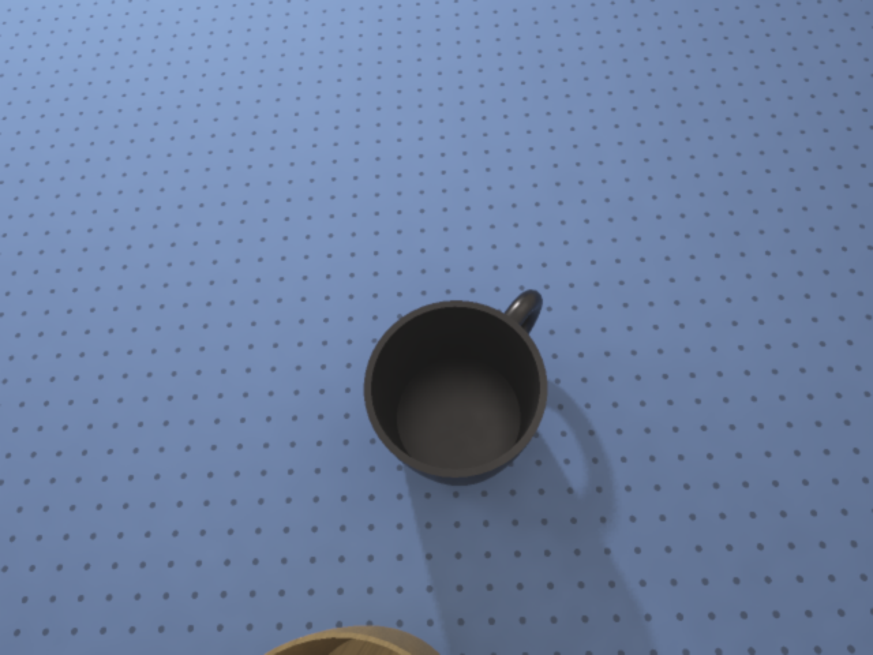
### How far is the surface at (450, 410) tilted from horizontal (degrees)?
About 0 degrees

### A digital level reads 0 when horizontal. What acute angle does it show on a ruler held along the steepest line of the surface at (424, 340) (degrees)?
About 86 degrees

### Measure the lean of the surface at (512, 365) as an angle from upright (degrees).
About 5 degrees

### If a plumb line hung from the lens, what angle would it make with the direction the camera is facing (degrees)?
About 23 degrees

